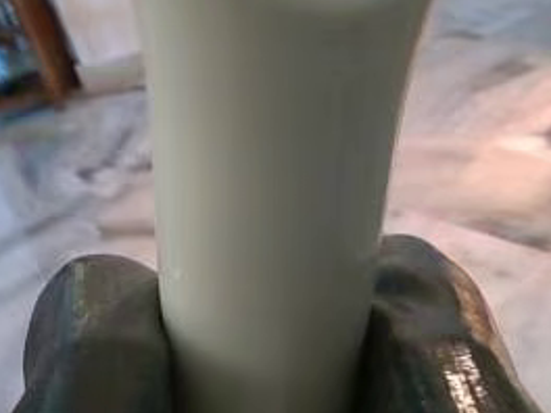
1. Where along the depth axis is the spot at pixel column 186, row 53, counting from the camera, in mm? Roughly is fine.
about 65 millimeters
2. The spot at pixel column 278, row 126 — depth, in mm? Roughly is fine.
about 66 millimeters
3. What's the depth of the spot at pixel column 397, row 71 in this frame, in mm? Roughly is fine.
about 71 millimeters
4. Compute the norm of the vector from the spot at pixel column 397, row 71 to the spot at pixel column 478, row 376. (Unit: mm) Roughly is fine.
about 26 millimeters
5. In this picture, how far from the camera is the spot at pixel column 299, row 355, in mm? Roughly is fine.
about 78 millimeters
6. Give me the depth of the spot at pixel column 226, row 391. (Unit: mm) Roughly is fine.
about 81 millimeters
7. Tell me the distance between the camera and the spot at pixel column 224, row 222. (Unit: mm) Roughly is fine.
about 71 millimeters
